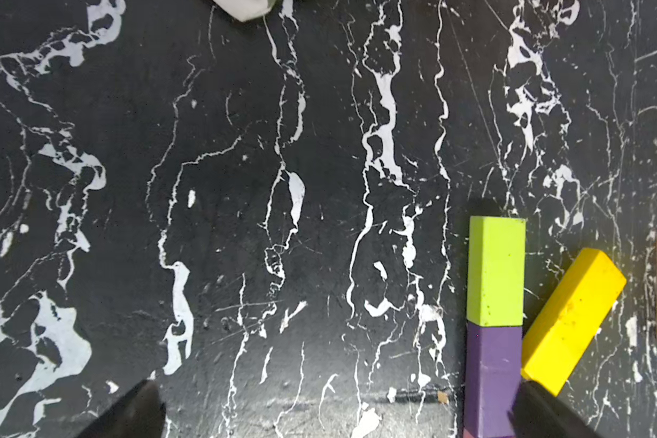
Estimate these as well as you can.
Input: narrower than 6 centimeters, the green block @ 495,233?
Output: yes
